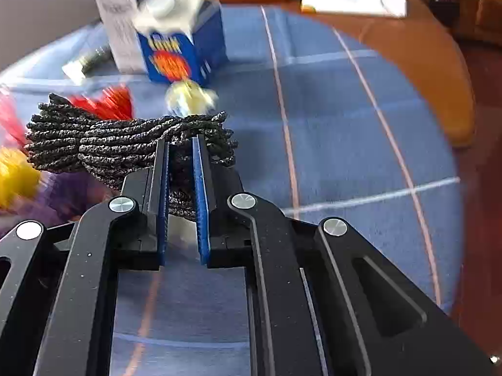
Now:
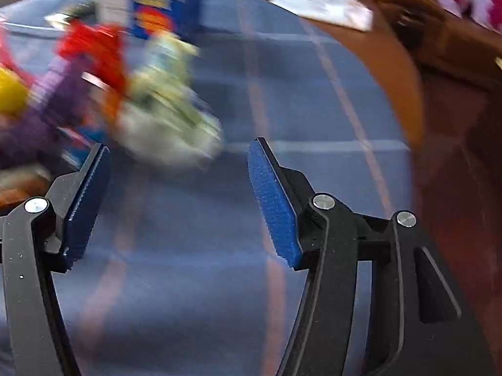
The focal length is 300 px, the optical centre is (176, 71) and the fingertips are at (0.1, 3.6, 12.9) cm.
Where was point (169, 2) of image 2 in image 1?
[179, 44]
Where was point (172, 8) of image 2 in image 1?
[183, 50]
